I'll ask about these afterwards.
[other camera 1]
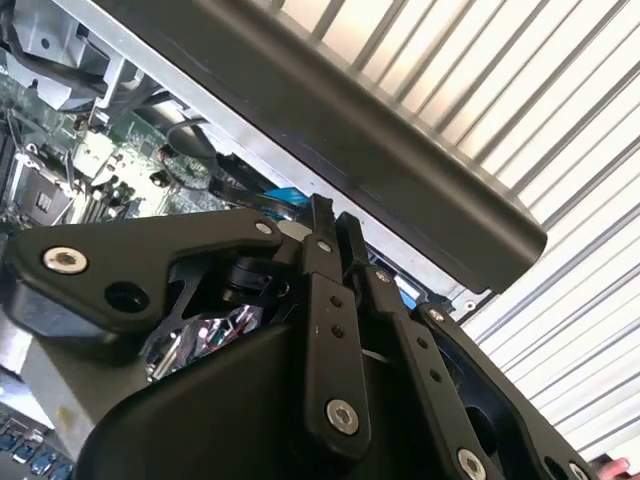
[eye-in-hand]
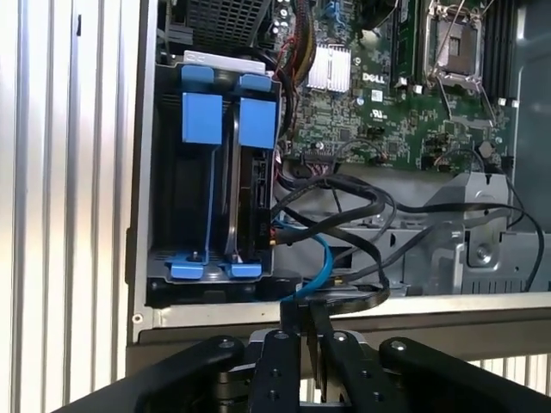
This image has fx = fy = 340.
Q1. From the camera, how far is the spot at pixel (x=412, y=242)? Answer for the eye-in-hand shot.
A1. 26.4 cm

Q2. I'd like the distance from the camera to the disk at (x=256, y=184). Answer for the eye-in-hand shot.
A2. 19.5 cm

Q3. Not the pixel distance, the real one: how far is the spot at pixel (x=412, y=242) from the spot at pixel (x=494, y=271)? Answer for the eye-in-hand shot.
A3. 10.7 cm

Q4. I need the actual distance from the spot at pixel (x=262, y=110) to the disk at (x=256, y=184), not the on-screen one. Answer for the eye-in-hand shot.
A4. 4.1 cm

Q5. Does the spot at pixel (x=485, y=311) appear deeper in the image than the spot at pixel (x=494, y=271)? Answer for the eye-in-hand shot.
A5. No

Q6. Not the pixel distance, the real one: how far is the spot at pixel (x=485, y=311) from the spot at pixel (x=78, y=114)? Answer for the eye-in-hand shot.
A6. 36.0 cm

